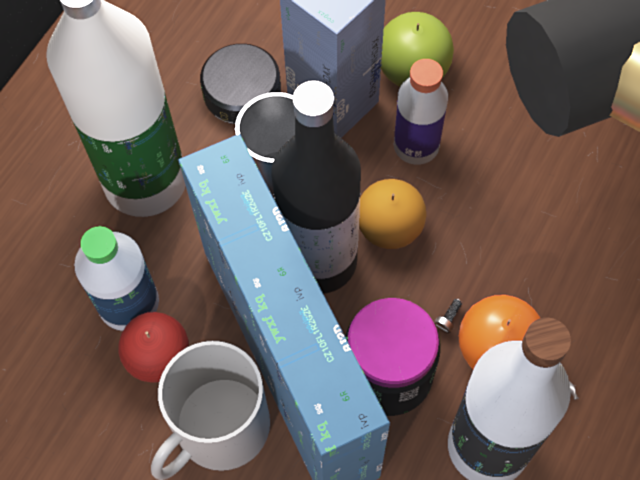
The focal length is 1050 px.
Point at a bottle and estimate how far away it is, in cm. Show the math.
Location: (117, 105)
Edge pixels: (71, 117), (164, 91)
Size in pixels = √((164 - 71)² + (117 - 91)²) = 97 px
Real size ≈ 8.5 cm
Depth = focal length × real size / size in pixels = 1050 × 8.5 / 97 = 92.0 cm
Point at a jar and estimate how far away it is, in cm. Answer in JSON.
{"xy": [396, 352], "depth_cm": 90.5}
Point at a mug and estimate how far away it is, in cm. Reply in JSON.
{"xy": [211, 409], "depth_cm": 98.6}
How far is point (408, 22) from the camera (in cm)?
108.2
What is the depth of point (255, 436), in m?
0.921
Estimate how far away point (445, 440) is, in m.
0.974
